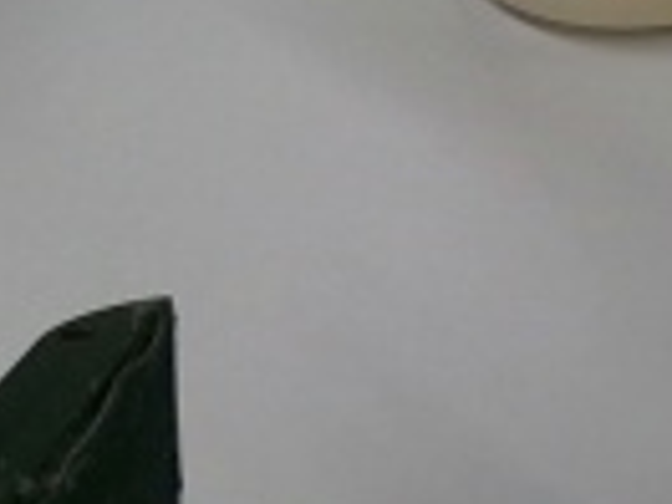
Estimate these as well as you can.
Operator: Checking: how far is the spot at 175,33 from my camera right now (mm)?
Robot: 291 millimetres
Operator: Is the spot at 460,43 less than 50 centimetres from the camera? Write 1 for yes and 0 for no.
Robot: 1
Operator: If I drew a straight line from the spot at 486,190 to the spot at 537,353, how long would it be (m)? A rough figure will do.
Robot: 0.04 metres
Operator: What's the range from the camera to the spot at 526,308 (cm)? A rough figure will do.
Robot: 20 centimetres
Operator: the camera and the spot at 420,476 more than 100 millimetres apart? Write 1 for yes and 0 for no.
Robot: 1
